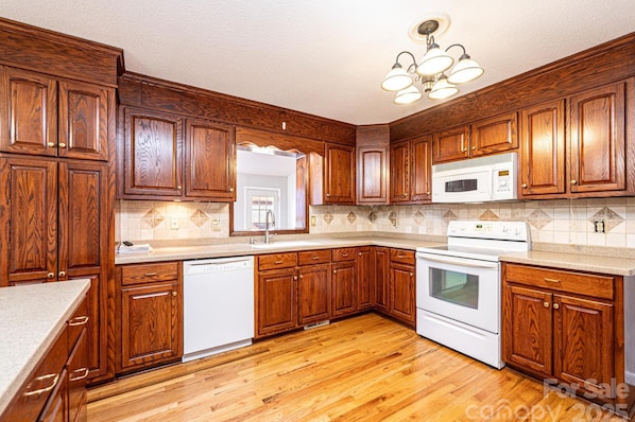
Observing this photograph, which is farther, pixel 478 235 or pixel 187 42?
pixel 478 235

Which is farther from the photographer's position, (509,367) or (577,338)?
(509,367)

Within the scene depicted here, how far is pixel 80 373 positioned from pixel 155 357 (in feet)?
3.63

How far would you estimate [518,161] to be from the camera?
8.49 ft

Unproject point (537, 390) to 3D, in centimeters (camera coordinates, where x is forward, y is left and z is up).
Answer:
(208, -151, -124)

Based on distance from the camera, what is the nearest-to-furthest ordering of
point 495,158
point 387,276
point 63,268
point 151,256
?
point 63,268 → point 151,256 → point 495,158 → point 387,276

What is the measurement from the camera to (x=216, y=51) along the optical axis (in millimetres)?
2127

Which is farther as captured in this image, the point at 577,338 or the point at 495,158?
the point at 495,158

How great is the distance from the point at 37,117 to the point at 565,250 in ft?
13.0

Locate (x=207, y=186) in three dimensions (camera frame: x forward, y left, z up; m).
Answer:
(2.82, 1.03, 0.23)

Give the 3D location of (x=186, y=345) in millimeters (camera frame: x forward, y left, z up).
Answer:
(2418, 1066, -1091)

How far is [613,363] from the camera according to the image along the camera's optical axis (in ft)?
6.00

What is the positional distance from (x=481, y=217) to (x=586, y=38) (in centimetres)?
165

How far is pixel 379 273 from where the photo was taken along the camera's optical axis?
11.4 ft

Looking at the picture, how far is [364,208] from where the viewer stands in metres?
4.33

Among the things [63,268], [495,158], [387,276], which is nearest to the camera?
[63,268]

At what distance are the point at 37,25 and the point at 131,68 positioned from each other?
58 centimetres

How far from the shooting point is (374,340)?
2.85 metres

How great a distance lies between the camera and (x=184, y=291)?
2.40m

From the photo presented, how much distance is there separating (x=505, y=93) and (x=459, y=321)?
2.01 metres

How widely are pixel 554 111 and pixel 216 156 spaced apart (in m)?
2.85

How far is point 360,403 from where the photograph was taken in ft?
6.34

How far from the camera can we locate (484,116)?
2.81 metres
